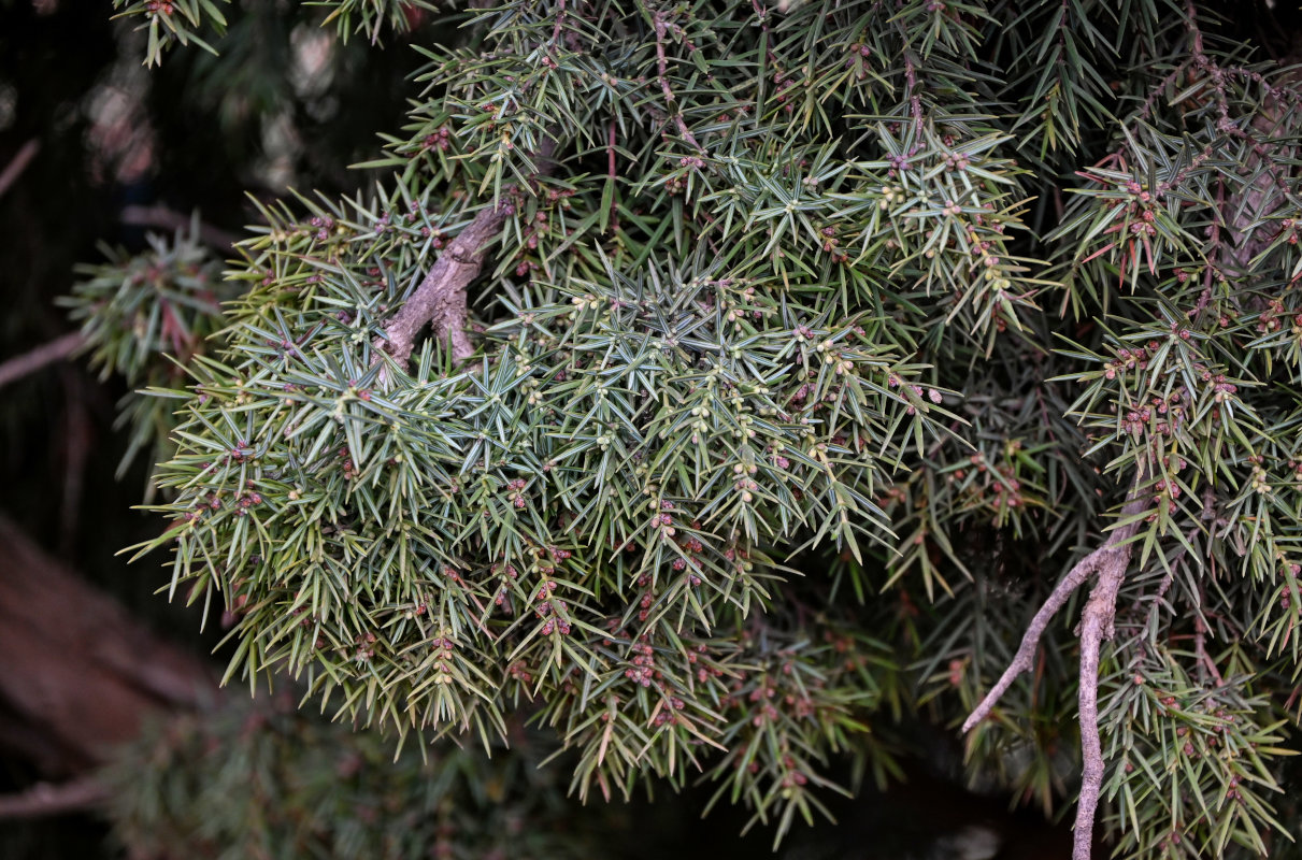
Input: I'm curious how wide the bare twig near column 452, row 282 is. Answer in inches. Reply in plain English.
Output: I'd estimate 0.4 inches.
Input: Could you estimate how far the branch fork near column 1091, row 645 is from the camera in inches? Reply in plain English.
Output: That's 10.2 inches.
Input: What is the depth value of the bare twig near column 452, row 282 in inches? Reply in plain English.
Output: Maybe 10.8 inches.
